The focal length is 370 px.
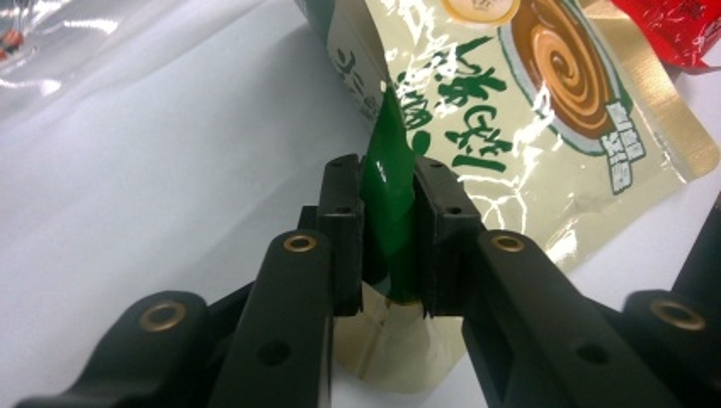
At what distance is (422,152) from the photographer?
0.113 metres

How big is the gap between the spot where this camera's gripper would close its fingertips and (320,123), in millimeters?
31

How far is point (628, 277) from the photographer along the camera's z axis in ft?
0.466

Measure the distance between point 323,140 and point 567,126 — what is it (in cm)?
8.5

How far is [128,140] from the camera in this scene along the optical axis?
0.341 feet

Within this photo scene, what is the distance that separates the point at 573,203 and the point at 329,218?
99mm

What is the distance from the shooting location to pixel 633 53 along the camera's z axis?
150 millimetres

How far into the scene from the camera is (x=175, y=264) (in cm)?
9.9

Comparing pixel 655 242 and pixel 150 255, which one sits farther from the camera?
pixel 655 242

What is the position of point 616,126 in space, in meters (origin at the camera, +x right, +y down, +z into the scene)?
(0.096, -0.029, 0.137)

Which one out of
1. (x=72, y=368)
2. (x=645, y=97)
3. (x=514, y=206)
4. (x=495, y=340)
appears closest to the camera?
(x=495, y=340)

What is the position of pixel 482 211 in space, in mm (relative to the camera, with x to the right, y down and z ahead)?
(36, 2, 110)

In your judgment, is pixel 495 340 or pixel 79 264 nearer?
pixel 495 340

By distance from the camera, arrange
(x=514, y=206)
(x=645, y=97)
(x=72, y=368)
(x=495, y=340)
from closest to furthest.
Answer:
(x=495, y=340) < (x=72, y=368) < (x=514, y=206) < (x=645, y=97)

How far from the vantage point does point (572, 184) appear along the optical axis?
0.130 m

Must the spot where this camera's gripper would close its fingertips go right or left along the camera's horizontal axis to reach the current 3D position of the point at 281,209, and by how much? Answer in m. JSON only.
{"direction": "left", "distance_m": 0.028}

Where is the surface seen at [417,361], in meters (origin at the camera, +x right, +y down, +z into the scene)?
(0.015, 0.040, 0.094)

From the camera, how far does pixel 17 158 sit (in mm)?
95

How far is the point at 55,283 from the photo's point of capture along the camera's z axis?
0.091m

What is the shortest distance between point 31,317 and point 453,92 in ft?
0.427

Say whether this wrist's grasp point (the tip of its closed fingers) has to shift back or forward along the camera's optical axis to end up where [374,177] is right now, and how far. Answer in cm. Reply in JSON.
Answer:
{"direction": "back", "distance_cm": 2.2}

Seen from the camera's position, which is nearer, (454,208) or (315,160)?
(454,208)

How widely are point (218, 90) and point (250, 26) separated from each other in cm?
2.7

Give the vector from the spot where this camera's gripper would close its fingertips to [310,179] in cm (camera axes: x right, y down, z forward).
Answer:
(-2.0, -0.3, 0.8)

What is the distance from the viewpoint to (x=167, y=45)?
114 mm

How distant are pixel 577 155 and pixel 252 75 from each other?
0.114m

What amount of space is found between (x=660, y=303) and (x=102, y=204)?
0.126 meters
